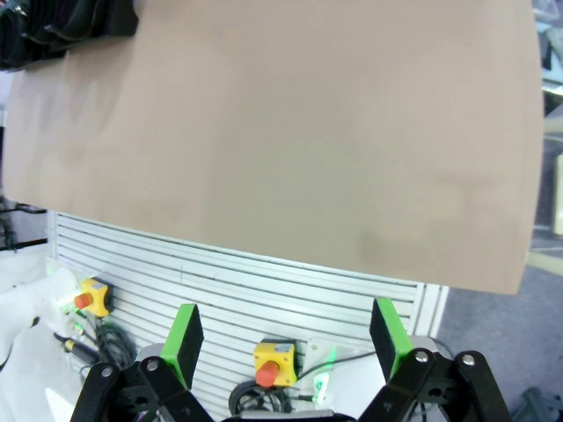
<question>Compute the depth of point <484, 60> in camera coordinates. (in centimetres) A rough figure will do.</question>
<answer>34 cm</answer>
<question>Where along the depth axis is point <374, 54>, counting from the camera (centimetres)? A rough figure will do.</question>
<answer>38 cm</answer>
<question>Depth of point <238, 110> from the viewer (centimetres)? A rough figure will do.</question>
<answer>44 cm</answer>
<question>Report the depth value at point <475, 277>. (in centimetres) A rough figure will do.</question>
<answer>38 cm</answer>
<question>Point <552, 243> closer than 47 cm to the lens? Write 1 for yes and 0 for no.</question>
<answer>0</answer>
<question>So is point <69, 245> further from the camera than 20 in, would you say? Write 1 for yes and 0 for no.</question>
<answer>1</answer>
